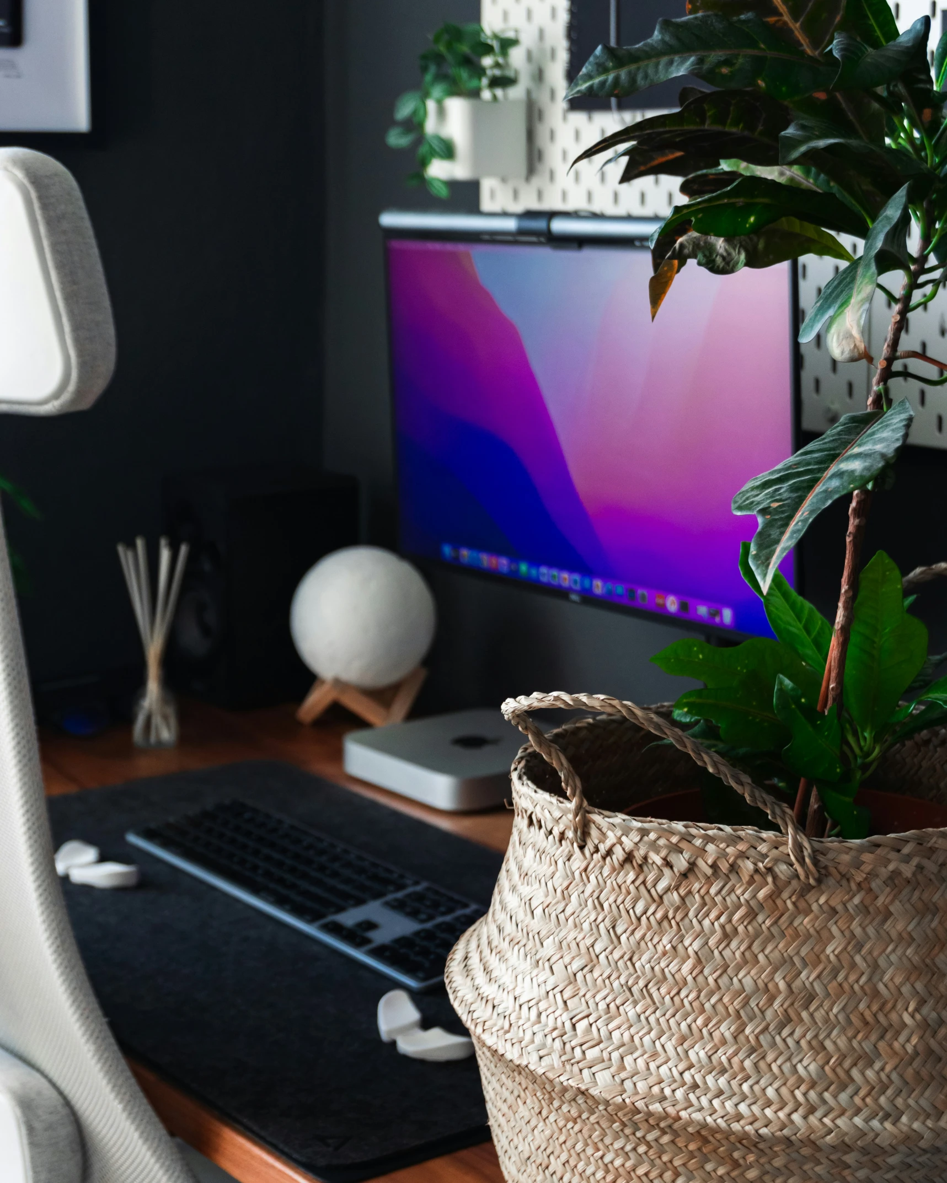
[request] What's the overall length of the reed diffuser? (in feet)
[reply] ~0.8ft
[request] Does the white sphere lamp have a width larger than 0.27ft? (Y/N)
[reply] Y
